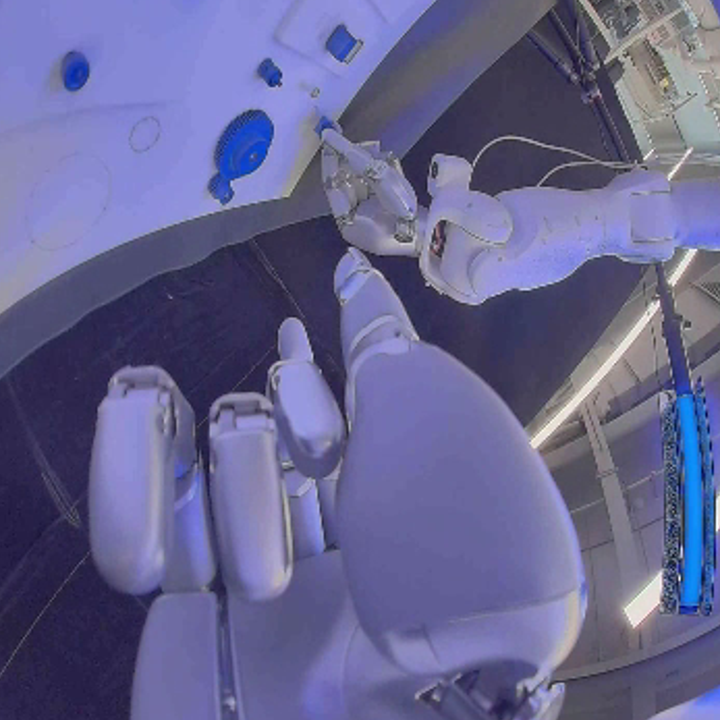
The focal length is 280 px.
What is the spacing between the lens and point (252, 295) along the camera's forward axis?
2.712ft

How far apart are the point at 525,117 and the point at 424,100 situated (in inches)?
14.70

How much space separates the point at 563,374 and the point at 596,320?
279 mm

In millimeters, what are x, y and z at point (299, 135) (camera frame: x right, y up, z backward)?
(-73, 215, -293)

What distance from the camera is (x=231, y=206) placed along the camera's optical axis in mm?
298

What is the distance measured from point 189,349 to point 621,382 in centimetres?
359.4

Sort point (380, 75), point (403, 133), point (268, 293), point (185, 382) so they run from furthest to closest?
point (268, 293)
point (185, 382)
point (403, 133)
point (380, 75)

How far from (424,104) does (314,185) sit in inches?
10.81

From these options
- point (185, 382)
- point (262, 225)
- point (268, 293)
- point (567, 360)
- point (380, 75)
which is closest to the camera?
point (380, 75)

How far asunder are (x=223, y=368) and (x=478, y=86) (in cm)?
94.2

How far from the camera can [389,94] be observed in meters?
0.355

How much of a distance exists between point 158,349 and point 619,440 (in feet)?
11.661

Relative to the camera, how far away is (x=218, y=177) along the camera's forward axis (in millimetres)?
230

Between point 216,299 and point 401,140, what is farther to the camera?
point 216,299

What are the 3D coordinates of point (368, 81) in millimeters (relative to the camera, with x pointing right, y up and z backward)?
(7, 285, -293)

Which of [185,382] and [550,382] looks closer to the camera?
[185,382]

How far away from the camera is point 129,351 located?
0.569 m

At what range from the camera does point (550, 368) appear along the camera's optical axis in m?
1.100

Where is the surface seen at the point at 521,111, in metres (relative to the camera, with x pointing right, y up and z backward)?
(0.431, 0.554, -0.575)

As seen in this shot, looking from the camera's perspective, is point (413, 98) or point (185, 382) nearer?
point (413, 98)

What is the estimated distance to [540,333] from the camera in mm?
1036

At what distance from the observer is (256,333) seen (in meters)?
0.847

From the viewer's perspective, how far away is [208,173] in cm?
22.2
